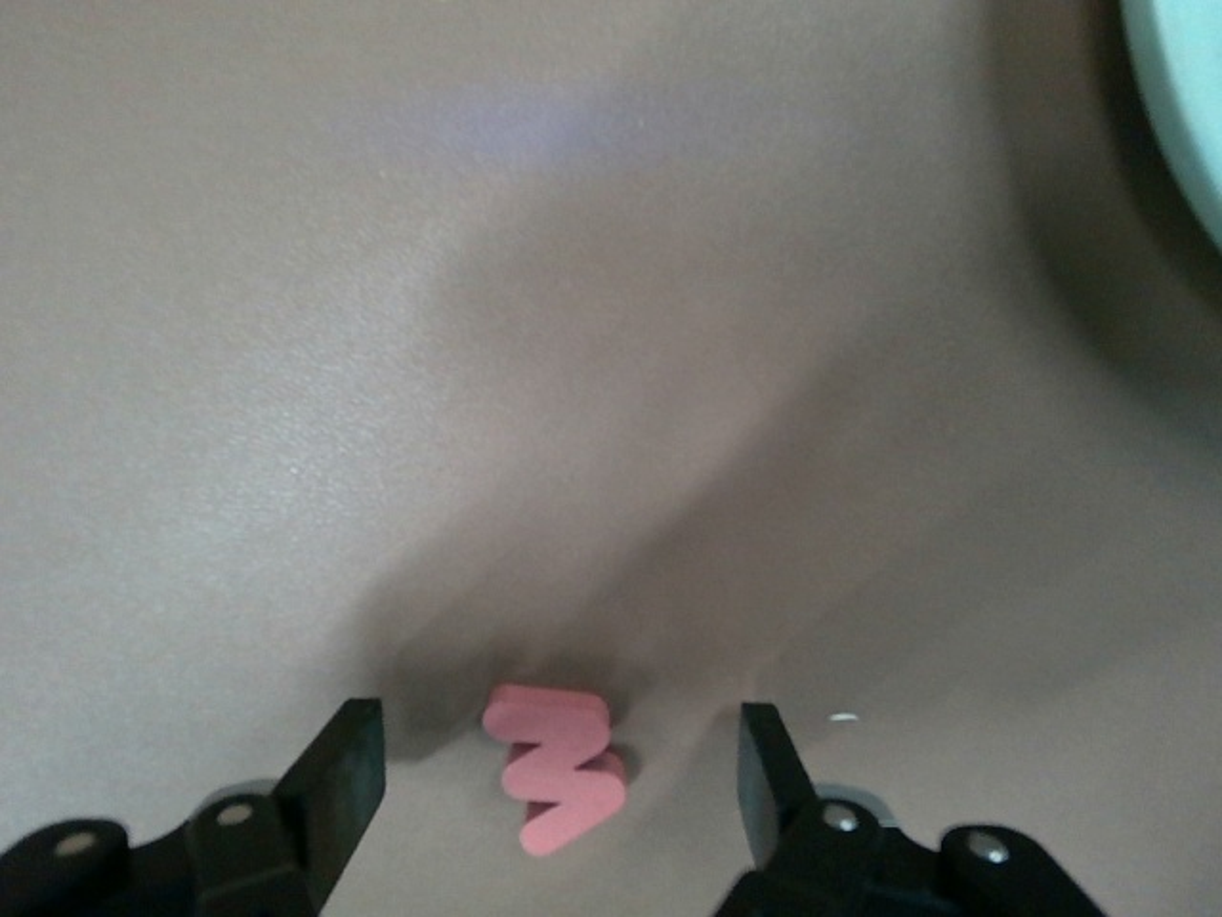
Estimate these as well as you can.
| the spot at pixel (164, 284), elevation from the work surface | 0.00 meters |
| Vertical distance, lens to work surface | 0.14 meters |
